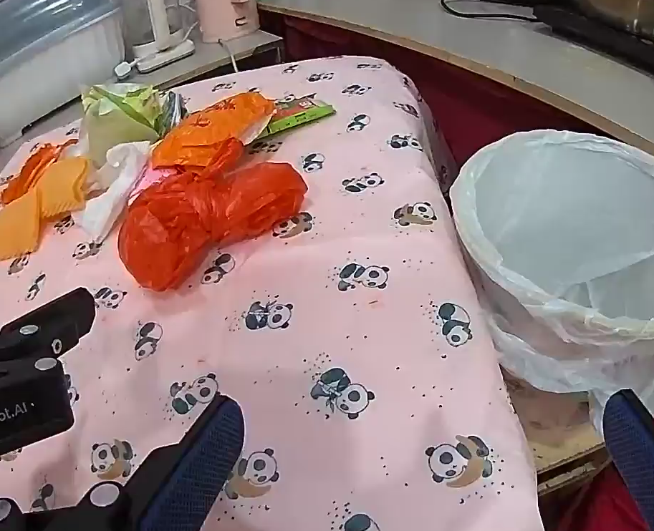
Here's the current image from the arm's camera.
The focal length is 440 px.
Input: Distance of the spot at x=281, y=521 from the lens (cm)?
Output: I'd estimate 20.7cm.
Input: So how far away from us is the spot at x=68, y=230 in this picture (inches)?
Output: 17.1in from the camera.
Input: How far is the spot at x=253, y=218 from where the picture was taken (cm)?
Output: About 35.1cm.
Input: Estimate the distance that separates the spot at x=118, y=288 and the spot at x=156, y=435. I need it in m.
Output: 0.149m or so.
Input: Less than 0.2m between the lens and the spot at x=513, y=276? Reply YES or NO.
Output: NO.
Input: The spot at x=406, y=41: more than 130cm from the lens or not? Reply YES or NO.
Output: NO.
